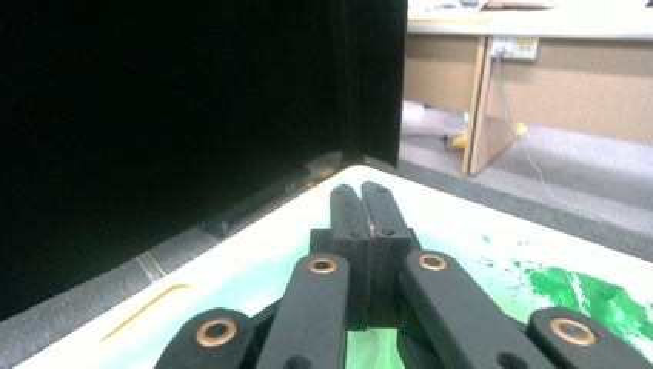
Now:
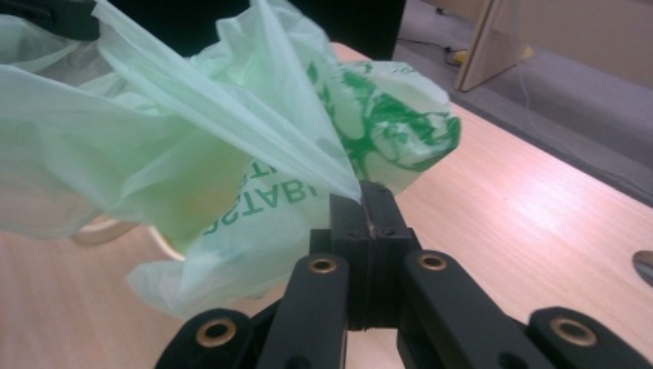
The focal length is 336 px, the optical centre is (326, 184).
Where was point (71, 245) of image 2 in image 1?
out of view
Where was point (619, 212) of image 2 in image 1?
out of view
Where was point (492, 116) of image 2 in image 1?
[508, 194]
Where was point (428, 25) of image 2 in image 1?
[420, 119]
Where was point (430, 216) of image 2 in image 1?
out of view
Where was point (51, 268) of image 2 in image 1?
out of view
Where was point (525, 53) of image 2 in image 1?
[520, 129]
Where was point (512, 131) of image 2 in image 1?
[534, 207]
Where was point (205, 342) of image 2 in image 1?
on the gripper
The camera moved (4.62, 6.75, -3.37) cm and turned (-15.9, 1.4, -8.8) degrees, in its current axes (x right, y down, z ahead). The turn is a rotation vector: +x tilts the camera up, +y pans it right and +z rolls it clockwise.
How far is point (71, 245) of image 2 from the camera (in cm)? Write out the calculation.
Same point in image 1: out of view, so can't triangulate
Depth by eye ~ 30.4 cm
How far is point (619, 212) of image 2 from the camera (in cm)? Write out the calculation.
Same point in image 1: out of view, so can't triangulate
Depth by eye ~ 35.4 cm
